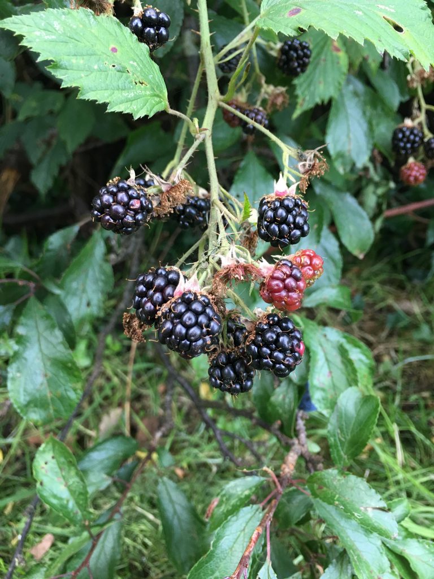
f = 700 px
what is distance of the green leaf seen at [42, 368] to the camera about 33.0cm
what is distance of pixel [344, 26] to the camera about 25.3cm
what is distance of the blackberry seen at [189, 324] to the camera about 22.3cm
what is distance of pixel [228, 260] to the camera about 24.0cm
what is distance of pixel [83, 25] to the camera about 23.6cm
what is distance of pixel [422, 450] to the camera about 45.2cm
